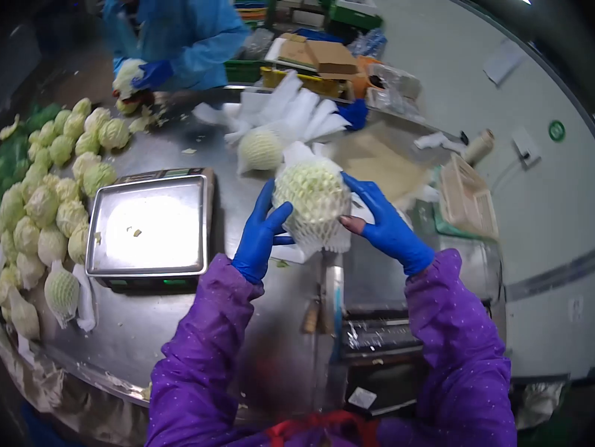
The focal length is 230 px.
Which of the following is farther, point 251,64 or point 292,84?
point 251,64

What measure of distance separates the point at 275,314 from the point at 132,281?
1.191 feet

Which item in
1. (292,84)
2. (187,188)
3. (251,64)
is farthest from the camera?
(251,64)

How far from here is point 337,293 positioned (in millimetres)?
419

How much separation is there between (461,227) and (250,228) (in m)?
0.65

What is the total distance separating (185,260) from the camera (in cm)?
44.7

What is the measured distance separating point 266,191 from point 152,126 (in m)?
0.66

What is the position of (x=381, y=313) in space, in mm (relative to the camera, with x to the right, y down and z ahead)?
(165, 176, 405)

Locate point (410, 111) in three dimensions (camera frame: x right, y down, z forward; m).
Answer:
(0.722, -0.709, 1.203)

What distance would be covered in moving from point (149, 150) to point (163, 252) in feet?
1.41

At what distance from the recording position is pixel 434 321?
266 millimetres

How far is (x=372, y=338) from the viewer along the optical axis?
0.38m

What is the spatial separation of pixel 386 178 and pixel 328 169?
0.42 m

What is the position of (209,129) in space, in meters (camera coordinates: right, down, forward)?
(-0.301, -0.325, 0.703)

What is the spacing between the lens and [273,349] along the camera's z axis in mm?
498

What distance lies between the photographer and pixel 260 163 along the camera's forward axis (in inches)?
23.64

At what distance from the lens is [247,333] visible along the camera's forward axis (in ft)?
1.67

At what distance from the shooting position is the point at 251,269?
29.8cm

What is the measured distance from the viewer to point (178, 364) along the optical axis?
241 millimetres

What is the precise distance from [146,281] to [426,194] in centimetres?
81.8

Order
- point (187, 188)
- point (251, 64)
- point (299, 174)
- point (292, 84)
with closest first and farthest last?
point (299, 174), point (187, 188), point (292, 84), point (251, 64)

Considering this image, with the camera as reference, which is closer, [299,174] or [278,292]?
[299,174]
